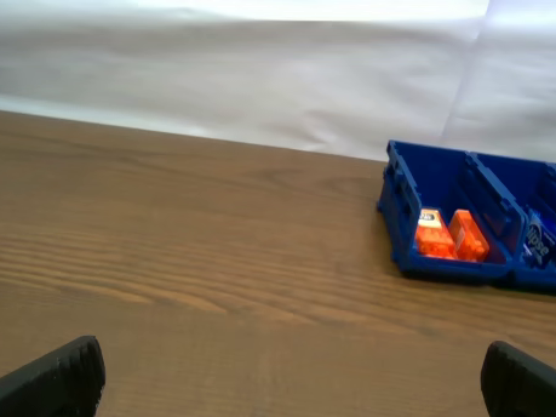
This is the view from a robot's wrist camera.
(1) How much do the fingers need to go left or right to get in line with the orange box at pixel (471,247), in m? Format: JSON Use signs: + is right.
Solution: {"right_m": 0.160}
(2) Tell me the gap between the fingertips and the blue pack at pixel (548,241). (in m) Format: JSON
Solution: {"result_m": 0.415}
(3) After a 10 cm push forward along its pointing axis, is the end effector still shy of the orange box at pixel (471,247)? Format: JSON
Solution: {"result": true}
